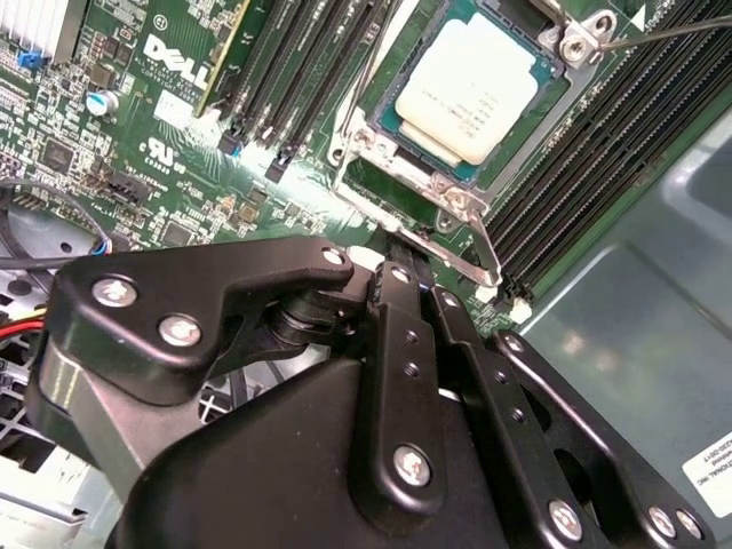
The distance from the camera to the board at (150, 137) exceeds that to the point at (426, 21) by 1.0 in.
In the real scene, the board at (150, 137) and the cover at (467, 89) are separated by 5.1 in, point to point.
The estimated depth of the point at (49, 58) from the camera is 6.8 in.
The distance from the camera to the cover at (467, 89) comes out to 6.6 in.
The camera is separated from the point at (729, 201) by 6.4 in.
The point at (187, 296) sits 3.0 in from the camera.
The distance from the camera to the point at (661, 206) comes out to 7.3 in.
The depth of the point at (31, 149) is 7.6 in.
